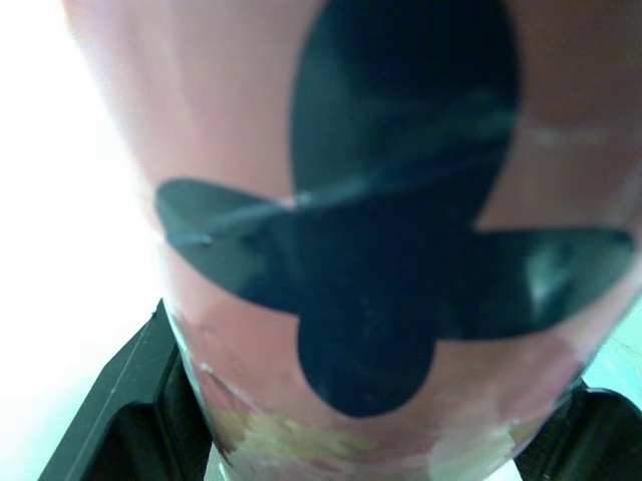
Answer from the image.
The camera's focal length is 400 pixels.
Estimate the depth separation of the spot at pixel (226, 457) relative to the spot at pixel (542, 85).
(A) 0.035 m
(B) 0.134 m
(C) 0.069 m
(D) 0.261 m
A
Compute the depth of the spot at pixel (179, 359) in camera coordinates.
(A) 0.041 m
(B) 0.065 m
B
Is the spot at pixel (567, 462) less than 0.04 m from the camera?
(A) Yes
(B) No
B
Give the depth of the spot at pixel (573, 408) relative to the camera.
(A) 0.062 m
(B) 0.038 m
A
depth from camera for the spot at pixel (226, 428)
(A) 0.324 m
(B) 0.189 m
(C) 0.064 m
(D) 0.110 m
C
Work out how far the spot at pixel (584, 451) is from the camera's viewpoint.
(A) 0.063 m
(B) 0.038 m
A
how far apart the spot at pixel (226, 428) and the spot at pixel (226, 457)
0.013 m
